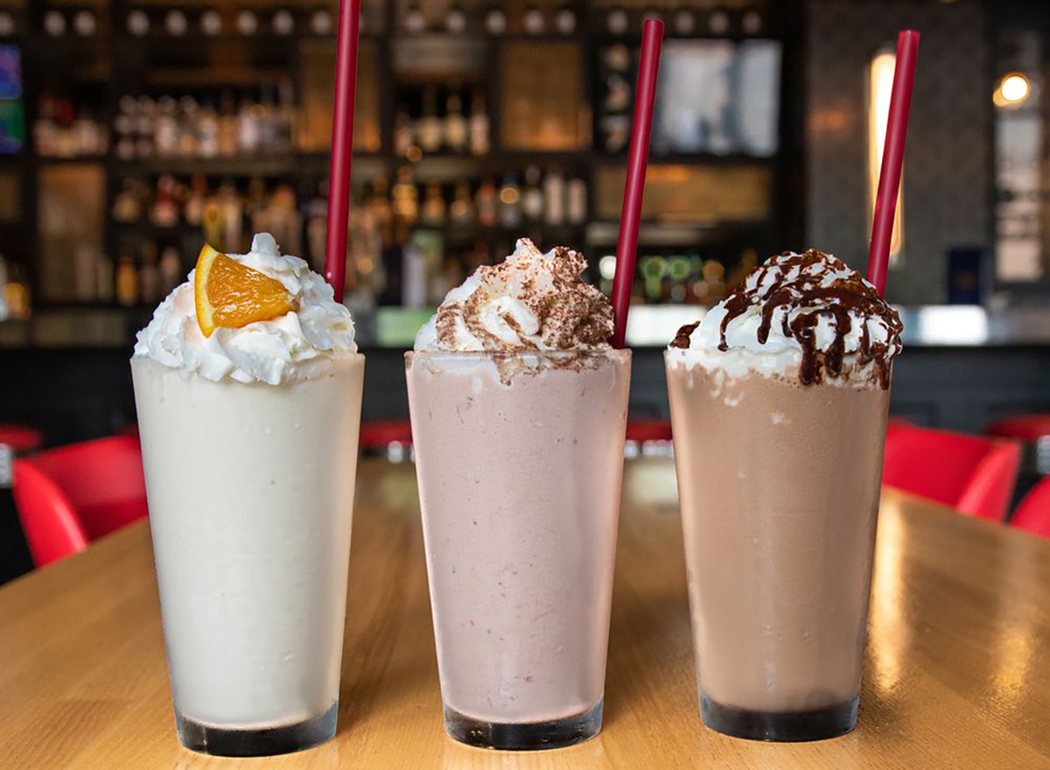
Prompt: How long is the whipped cream swirl @ <801, 323> at its longest point? Use meters.
Response: 0.084 m

Prompt: Planning a pinch grasp on the milkshake @ <253, 499>: how wide is it? Use meters.
Response: 0.078 m

Prompt: Tell me how long the milkshake @ <253, 499> is, end to end. Use meters.
Response: 0.195 m

Prompt: Teleop here, how wide is the red straw @ <634, 177> so I can set the jaws? Use meters.
Response: 0.007 m

Prompt: how big is the orange slice garnish lengthwise
Use meters.
Response: 0.040 m

Prompt: The orange slice garnish is how far from the camera? Use meters.
Response: 0.596 m

Prompt: what is distance of the whipped cream swirl @ <801, 323> to the camera
Use meters.
Response: 0.591 m

